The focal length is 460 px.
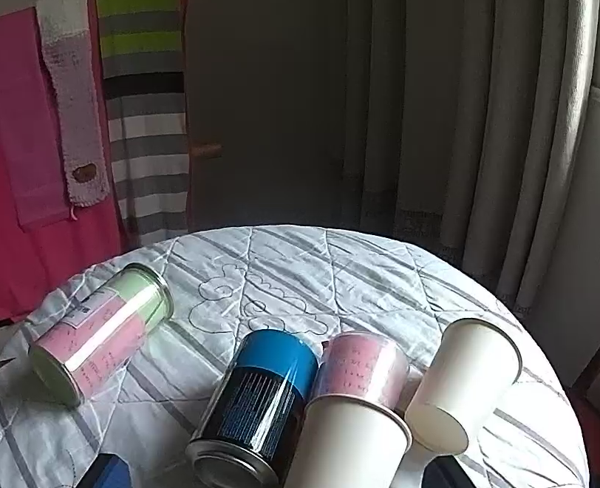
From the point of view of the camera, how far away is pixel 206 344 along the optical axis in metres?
0.400

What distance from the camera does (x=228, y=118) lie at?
4.713 feet

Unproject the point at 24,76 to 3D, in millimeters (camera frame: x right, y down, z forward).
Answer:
(-636, -441, 902)

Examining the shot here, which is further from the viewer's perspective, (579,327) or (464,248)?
(464,248)

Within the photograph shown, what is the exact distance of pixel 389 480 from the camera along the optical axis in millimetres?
236

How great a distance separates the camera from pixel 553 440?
301mm

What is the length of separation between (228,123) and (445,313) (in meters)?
1.166

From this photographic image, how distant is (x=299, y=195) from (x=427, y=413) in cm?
138.8

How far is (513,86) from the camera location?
2.499ft

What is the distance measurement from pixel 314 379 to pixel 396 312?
0.497 ft

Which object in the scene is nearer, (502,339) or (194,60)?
(502,339)

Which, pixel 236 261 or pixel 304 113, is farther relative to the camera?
pixel 304 113

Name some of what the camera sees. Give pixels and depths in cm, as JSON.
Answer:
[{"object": "pink can", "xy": [360, 369], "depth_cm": 29.8}]

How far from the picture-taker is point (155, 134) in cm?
109.1

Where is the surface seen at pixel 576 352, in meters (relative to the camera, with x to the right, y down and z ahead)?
(0.580, 0.192, 0.804)

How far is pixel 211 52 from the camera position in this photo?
1330 mm

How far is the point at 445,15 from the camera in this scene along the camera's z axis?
0.922 metres

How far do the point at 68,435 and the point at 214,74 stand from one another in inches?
49.91
